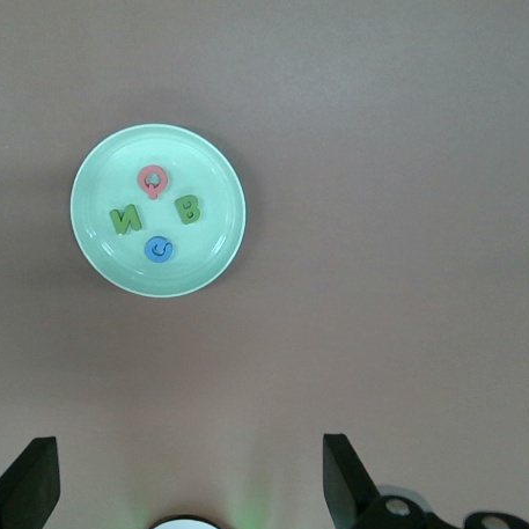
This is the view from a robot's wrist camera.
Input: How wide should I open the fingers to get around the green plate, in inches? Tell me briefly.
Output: 7.7 inches wide.
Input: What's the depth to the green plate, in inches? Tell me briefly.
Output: Looks like 20.4 inches.
